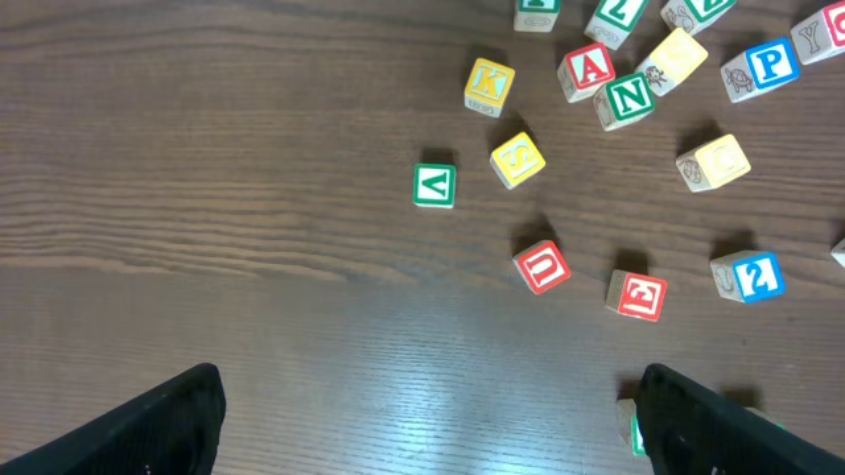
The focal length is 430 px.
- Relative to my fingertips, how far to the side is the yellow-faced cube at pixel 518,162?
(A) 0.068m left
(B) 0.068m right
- B
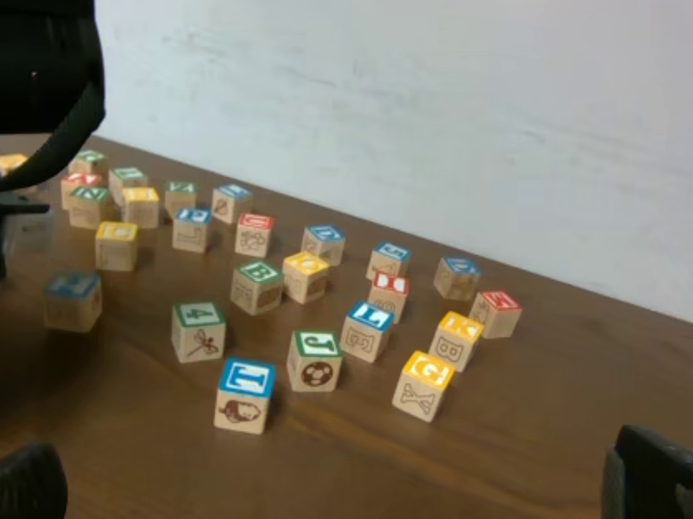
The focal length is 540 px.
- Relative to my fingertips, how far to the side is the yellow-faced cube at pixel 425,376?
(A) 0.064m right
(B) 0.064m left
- A
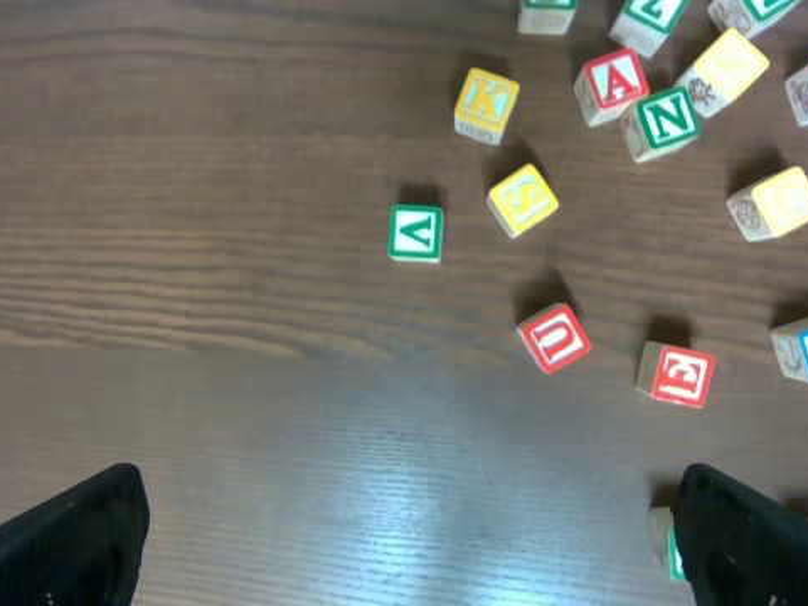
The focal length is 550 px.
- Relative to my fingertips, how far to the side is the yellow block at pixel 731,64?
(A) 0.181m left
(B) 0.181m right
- B
